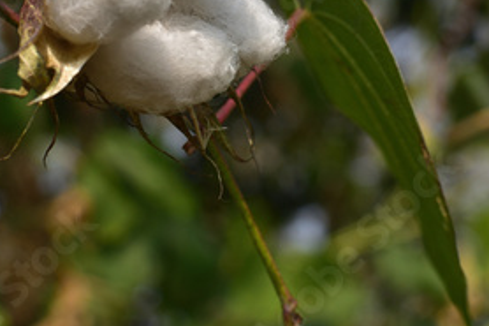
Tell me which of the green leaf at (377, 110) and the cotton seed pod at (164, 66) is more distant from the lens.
the green leaf
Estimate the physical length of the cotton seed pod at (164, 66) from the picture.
0.030m
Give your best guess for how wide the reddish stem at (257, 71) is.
0.002m
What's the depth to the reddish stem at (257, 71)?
0.323m
